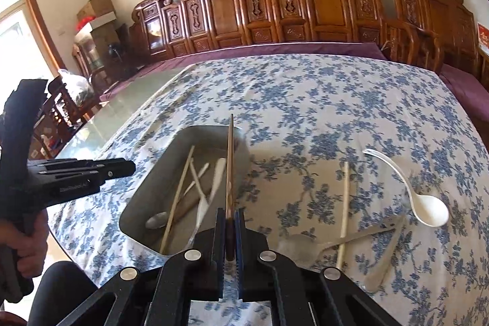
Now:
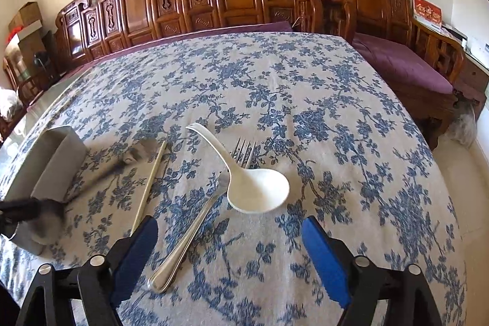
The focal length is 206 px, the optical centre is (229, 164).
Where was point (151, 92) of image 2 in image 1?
[305, 107]
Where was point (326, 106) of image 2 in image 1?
[446, 147]
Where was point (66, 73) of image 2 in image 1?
[144, 66]
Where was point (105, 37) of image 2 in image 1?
[189, 36]
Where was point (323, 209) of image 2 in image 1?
[455, 226]
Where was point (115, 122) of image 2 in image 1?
[275, 131]
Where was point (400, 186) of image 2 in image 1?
[487, 213]
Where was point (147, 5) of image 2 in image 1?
[237, 9]
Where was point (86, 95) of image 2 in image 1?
[207, 93]
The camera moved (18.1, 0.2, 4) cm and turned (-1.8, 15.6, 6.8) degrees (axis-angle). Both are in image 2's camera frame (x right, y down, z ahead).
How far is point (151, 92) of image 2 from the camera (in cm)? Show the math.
In image 1: (305, 107)
Lens distortion: too large to triangulate
Depth by eye ≈ 36.6 cm
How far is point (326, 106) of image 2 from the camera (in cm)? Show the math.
In image 1: (446, 147)
Lens distortion: too large to triangulate
Depth by eye ≈ 27.2 cm
